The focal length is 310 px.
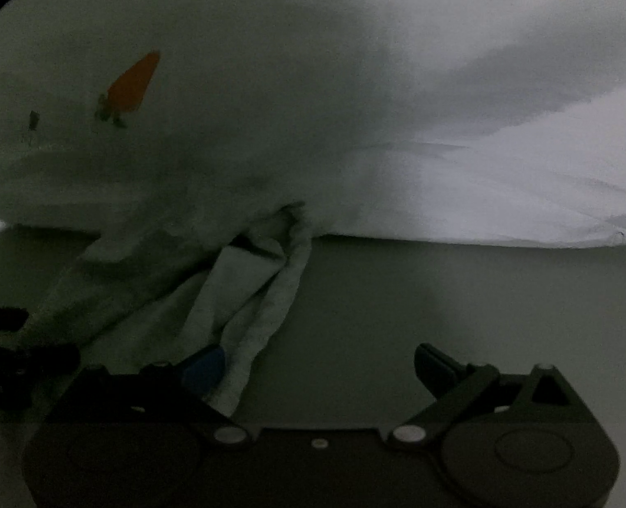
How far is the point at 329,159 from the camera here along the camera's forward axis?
0.667ft

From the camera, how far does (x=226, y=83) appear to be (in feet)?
0.543

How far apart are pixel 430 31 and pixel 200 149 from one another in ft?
0.554

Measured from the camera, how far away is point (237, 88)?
16.8 centimetres

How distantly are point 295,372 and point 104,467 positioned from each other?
0.129m

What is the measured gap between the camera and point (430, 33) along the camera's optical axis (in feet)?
0.444

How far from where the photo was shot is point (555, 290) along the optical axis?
0.194 m

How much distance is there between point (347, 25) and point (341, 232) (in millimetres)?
145

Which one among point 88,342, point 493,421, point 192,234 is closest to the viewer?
point 493,421

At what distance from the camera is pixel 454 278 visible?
20.8cm

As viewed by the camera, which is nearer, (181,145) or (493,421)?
(493,421)

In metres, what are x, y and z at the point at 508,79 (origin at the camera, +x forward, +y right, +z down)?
(0.145, 0.125, -0.117)

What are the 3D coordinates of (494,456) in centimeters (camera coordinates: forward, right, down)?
(4.0, 3.4, 3.8)

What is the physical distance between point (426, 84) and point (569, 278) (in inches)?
8.23

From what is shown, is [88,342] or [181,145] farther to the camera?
[181,145]

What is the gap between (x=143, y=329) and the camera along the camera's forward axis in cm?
14.5

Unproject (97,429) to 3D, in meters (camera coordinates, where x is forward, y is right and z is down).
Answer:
(0.046, -0.047, 0.037)

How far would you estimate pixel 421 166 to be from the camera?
0.658ft

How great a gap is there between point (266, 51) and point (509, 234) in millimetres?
222

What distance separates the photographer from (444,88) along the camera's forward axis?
0.521 feet

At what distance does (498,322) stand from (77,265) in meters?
0.287

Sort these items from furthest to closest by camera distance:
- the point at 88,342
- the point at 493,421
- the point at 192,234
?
the point at 192,234
the point at 88,342
the point at 493,421

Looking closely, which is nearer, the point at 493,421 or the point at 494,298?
the point at 493,421
